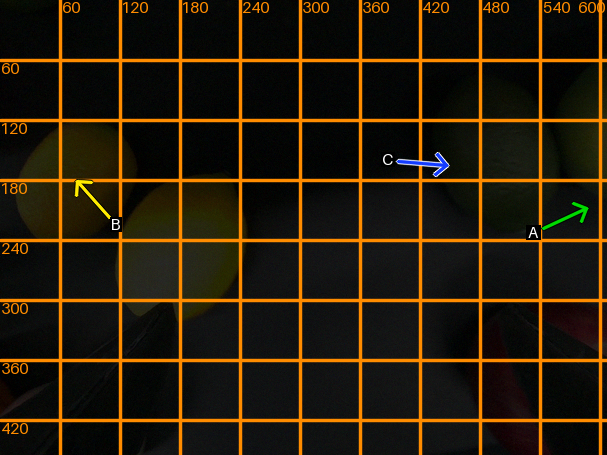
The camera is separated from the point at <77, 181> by 20.3 centimetres.
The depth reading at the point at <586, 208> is 21.8 centimetres.
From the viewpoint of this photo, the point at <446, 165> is 20.0 centimetres away.
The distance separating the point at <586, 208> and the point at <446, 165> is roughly 9.4 centimetres.
